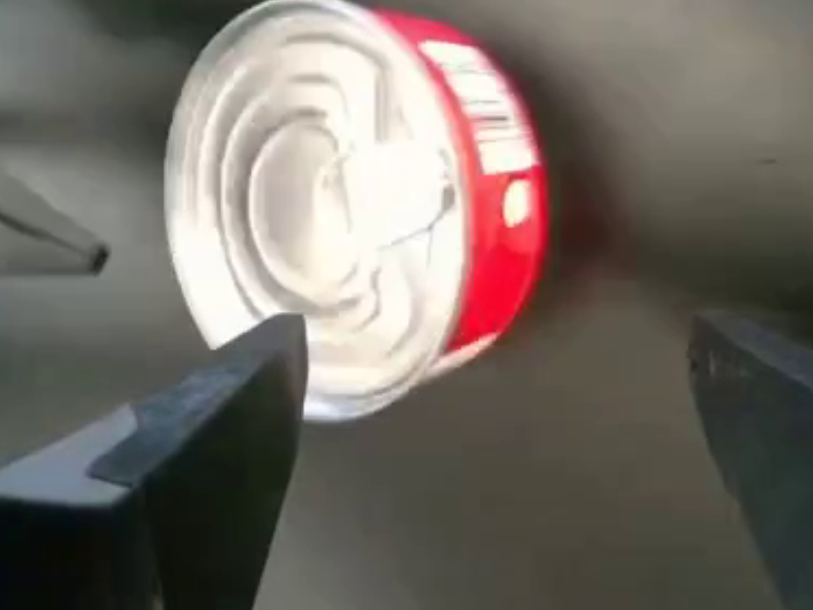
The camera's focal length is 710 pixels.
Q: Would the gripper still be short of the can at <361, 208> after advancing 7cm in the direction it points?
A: no
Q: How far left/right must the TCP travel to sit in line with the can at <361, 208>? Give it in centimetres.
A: left by 2.6cm
